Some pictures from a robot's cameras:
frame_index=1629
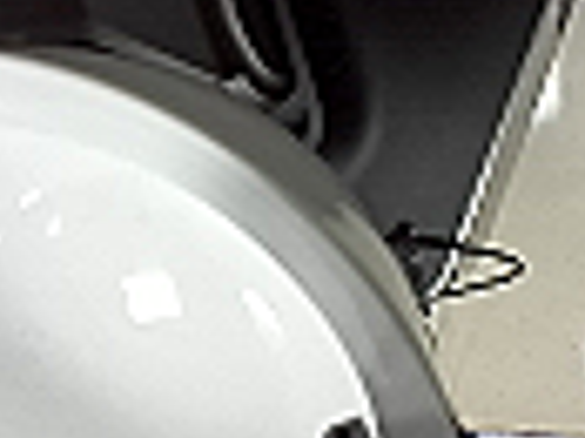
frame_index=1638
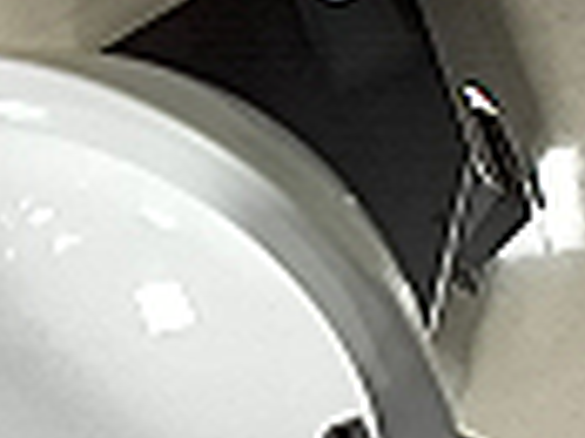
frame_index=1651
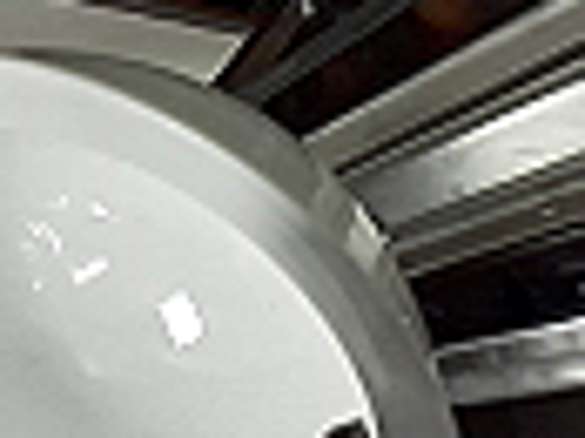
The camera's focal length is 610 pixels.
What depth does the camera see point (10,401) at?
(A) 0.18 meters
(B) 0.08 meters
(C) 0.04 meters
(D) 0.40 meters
A
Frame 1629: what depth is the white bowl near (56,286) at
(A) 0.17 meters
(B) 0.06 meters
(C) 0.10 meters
A
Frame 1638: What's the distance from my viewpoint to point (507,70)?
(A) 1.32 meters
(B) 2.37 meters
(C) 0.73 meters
C
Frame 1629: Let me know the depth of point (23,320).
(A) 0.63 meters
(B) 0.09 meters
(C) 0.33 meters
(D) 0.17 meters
D
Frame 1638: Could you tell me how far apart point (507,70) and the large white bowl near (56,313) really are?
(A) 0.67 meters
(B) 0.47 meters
A
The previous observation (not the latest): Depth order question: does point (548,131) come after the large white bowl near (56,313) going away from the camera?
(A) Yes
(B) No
A
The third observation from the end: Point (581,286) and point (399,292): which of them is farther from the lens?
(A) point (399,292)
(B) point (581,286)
B
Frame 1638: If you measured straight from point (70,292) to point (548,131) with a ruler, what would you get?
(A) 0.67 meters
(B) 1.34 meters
A
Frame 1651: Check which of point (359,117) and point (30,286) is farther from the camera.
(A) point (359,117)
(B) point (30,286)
A
